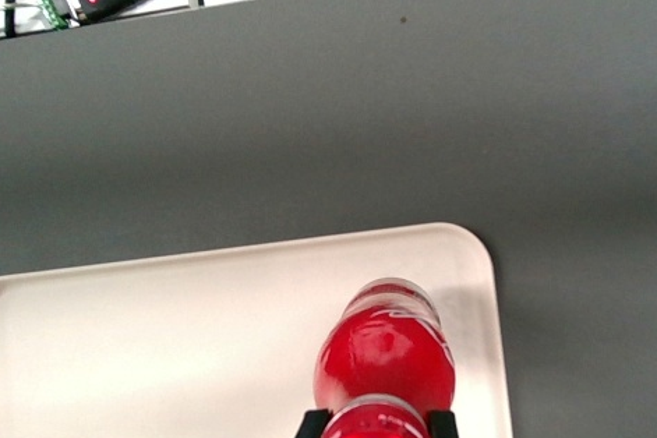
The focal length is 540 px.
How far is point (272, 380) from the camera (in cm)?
36.1
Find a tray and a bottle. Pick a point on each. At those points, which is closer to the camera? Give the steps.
Tray: pixel (123, 378), depth ≈ 36.7 cm
Bottle: pixel (382, 374), depth ≈ 15.4 cm
Depths: 15.4 < 36.7
Answer: bottle
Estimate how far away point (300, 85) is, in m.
0.370
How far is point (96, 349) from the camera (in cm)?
36.9
